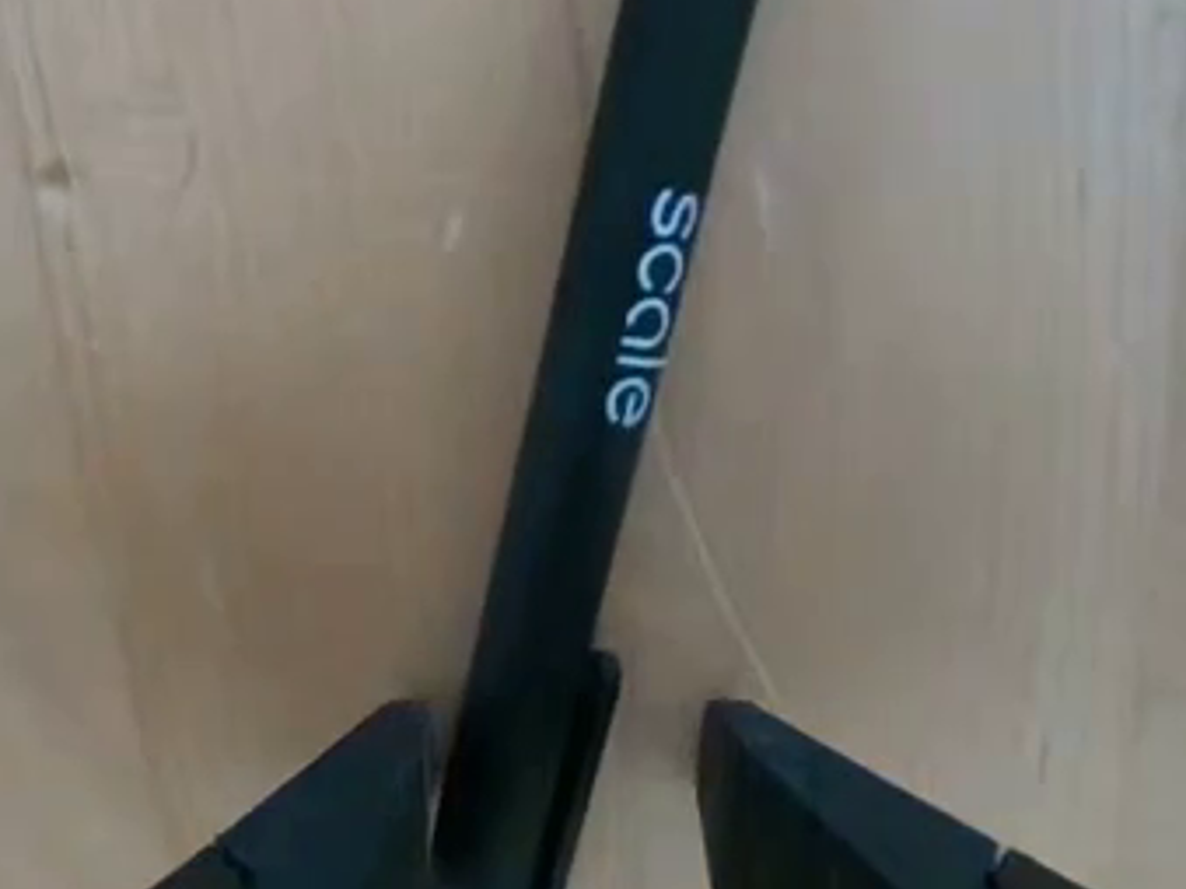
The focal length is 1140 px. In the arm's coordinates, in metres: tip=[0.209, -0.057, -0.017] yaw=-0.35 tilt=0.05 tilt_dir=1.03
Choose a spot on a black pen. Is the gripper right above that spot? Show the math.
Black pen: at (579, 516)
Where the gripper would land: (534, 756)
Gap right in the picture ≈ 0.002 m
Gap up in the picture ≈ 0.026 m
Picture right, in the arm's axes = (cos(yaw), sin(yaw)) = (cos(-0.35), sin(-0.35)) = (0.939, -0.343)
Picture up, in the arm's axes = (-sin(yaw), cos(yaw)) = (0.343, 0.939)
Move = gap right × picture right + gap up × picture up = 0.002 × (0.939, -0.343) + 0.026 × (0.343, 0.939) = (0.011, 0.024) m
New position = tip + move = (0.209, -0.057) + (0.011, 0.024) = (0.220, -0.033) m
Distance to move = √(0.011² + 0.024²) = 0.026 m
Lined up (within 0.02 m)? 0.026 ≥ 0.02, so no
